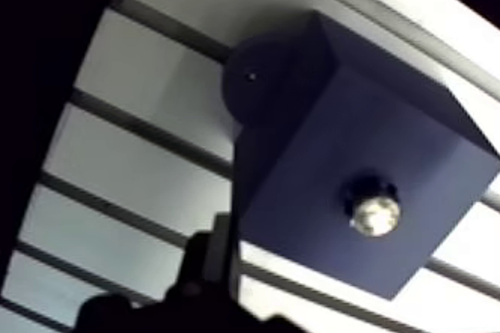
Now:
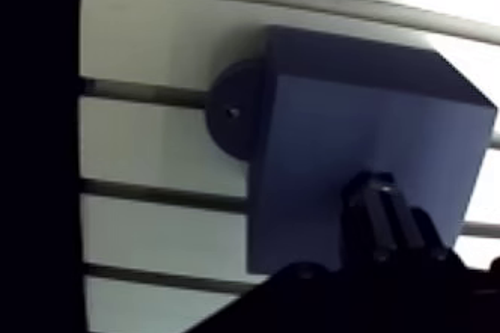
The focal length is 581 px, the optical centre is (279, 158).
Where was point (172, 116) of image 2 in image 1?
[189, 60]
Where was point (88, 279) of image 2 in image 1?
[39, 188]
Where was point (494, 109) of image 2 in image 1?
out of view
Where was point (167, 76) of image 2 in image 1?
[200, 20]
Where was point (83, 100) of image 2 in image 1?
[108, 12]
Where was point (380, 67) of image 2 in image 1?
[412, 88]
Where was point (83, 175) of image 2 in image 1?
[77, 85]
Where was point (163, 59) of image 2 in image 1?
[202, 3]
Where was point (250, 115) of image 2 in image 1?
[266, 85]
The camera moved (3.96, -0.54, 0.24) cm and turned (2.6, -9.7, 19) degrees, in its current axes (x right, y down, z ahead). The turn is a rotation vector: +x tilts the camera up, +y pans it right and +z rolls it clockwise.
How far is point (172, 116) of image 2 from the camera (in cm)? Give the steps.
In image 1: (189, 60)
Lens distortion: small
Corrected for the turn = (189, 60) rotated by (-2.6, 9.7, -19) degrees = (264, 106)
Disparity in x = 264 − 172 = 92 px
Pixels from centre = 264 − 279 = -15 px
Depth = (focal length × move right − pixels from centre × move ahead) / disparity = (581 × 3.96 − (-15) × 0.24) / 92 = (2300.76 − (-3.6)) / 92 = 2304.36 / 92 = 25.0 cm
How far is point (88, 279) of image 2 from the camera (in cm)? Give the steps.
In image 1: (39, 188)
Lens distortion: too large to triangulate
Depth ≈ 29.0 cm
